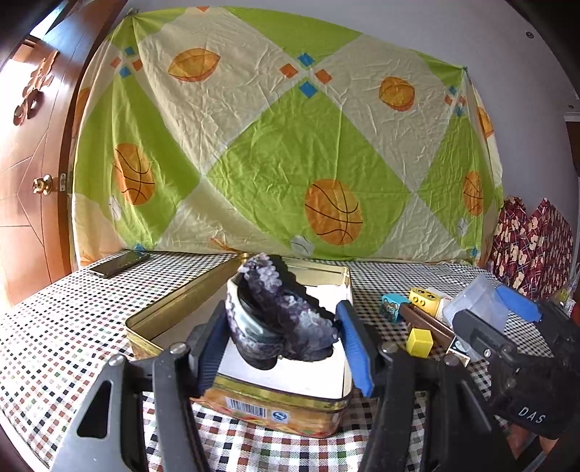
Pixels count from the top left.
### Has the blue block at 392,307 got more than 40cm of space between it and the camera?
Nope.

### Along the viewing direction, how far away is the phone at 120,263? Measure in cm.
~39.6cm.

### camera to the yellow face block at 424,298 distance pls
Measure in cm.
~30.3cm.

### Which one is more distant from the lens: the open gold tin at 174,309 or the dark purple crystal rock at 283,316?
The open gold tin.

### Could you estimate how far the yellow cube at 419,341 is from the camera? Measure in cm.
~19.8cm.

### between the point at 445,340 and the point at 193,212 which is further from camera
The point at 193,212.

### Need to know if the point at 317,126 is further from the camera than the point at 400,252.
Nope.

